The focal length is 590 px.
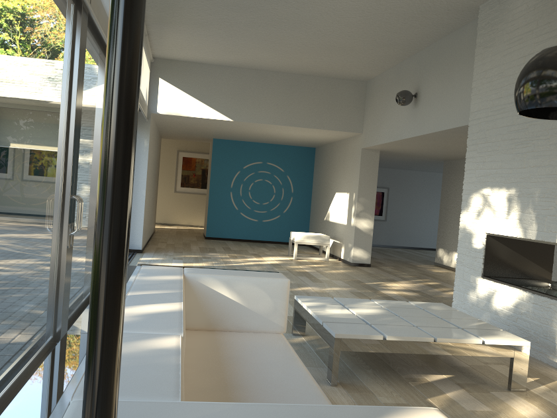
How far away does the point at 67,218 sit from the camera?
3398 millimetres

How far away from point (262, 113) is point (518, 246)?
511 cm

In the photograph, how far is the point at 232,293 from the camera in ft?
9.57

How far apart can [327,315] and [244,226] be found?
29.9ft

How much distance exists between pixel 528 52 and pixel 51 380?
4.71 m

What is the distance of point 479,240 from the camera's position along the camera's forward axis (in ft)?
17.6

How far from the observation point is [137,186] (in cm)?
915

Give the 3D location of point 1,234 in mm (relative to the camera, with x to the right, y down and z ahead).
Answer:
(-1078, 98, 2271)

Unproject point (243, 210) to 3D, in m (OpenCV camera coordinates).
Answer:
(-0.77, 0.04, 12.88)

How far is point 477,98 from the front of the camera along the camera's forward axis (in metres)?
5.63

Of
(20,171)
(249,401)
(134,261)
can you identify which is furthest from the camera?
(134,261)

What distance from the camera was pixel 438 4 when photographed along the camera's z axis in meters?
5.78

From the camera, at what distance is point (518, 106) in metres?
1.74

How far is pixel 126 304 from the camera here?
2.02m

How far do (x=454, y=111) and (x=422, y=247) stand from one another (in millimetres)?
8705

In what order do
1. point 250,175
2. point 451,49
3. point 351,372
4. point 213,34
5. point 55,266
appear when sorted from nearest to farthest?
point 55,266
point 351,372
point 451,49
point 213,34
point 250,175

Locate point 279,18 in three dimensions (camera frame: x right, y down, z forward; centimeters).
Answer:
(1, -214, 663)

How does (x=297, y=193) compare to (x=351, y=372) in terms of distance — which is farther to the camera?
(x=297, y=193)

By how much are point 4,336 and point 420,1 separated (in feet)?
16.0

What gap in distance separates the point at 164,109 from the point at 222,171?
3723 mm

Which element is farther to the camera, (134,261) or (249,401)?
(134,261)

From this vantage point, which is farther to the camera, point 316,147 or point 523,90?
point 316,147

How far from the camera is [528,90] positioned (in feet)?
5.49
